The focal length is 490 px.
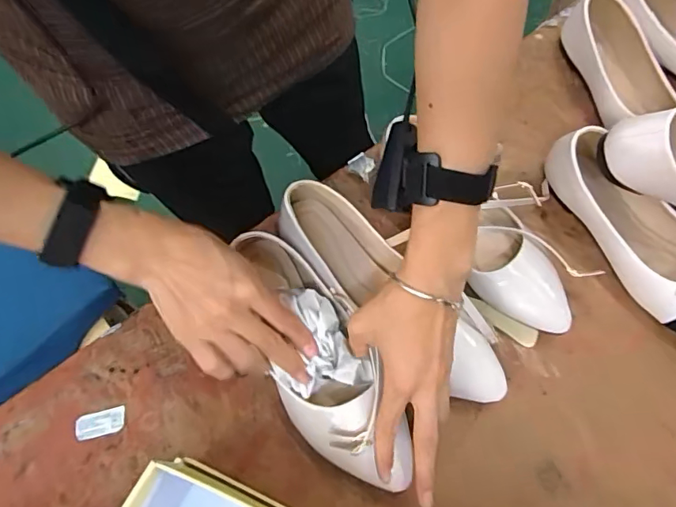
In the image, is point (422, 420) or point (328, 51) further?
point (328, 51)

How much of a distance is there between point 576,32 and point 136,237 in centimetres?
52.4

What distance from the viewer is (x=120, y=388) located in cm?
46.0

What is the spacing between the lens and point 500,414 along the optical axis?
0.424 metres

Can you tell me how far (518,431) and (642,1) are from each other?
20.02 inches

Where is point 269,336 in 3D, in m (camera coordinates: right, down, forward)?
(-0.052, 0.065, 0.394)

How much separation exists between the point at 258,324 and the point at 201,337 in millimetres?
41

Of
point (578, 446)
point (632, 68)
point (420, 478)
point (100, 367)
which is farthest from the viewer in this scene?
point (632, 68)

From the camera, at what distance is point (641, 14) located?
53.2 cm

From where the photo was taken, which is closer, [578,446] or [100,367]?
[578,446]

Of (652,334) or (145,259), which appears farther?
(652,334)

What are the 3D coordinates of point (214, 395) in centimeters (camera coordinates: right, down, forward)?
(-10.7, 12.5, 45.2)

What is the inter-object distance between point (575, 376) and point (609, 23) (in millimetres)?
420

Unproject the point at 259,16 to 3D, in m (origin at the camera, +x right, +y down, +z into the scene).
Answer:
(-0.075, -0.231, 0.485)

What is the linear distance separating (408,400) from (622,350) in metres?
0.225

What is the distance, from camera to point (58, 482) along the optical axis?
1.432 feet

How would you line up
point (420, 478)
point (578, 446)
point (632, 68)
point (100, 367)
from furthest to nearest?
point (632, 68) > point (100, 367) > point (578, 446) > point (420, 478)

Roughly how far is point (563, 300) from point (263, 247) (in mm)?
285

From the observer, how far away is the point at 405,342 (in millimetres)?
351

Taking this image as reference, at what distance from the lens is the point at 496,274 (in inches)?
18.06

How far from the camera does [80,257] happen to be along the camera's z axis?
0.358 metres

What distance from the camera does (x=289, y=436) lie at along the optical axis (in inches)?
16.98

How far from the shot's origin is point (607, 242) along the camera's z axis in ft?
1.485
